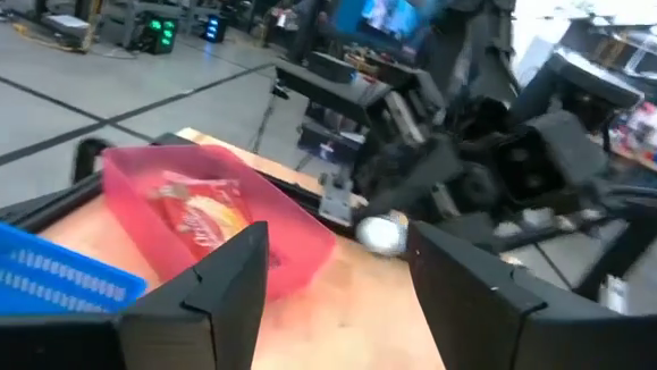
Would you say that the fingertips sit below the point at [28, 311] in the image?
No.

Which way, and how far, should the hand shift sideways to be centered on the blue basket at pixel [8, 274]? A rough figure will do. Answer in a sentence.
Compared with the fingertips, the blue basket at pixel [8, 274] sits off to the side by 10 inches to the left.

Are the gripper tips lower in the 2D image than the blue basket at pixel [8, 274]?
No.

